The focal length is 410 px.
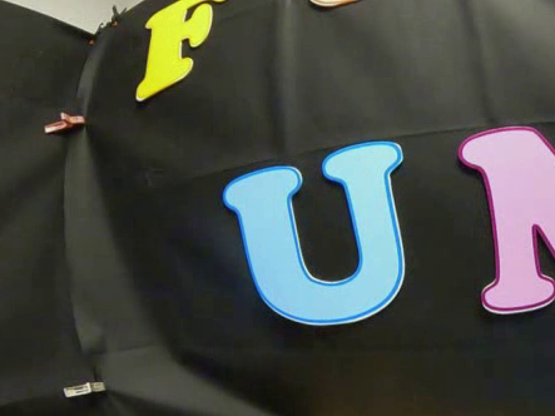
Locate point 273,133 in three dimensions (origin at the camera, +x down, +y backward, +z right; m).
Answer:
(-0.151, -0.714, -0.012)

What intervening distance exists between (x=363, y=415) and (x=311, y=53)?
776 mm

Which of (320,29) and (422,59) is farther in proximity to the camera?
(320,29)

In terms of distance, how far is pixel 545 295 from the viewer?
46.9cm

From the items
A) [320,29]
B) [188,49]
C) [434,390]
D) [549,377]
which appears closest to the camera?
[549,377]

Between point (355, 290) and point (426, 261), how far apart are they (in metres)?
0.129

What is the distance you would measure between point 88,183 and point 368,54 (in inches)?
28.32

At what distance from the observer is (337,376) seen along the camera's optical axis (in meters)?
0.663

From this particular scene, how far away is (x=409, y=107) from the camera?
1.935ft

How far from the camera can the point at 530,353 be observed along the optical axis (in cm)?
48.4

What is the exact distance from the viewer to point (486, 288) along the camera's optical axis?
0.517m

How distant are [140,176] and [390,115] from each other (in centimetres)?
57.1

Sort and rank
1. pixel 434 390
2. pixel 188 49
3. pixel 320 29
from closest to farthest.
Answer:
pixel 434 390 < pixel 320 29 < pixel 188 49

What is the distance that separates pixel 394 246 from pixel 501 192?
189mm

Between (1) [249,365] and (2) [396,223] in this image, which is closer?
(2) [396,223]

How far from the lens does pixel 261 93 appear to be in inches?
29.00

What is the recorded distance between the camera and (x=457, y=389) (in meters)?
0.553

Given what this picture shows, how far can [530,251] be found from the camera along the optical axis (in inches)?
19.01

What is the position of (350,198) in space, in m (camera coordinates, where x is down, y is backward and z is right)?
(-0.017, -0.630, 0.114)

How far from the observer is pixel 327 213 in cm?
65.1

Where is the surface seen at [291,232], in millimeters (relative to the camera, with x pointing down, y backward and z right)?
(47, -683, 23)

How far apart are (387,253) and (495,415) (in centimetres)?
37.9

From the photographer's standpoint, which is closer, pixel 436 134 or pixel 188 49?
pixel 436 134
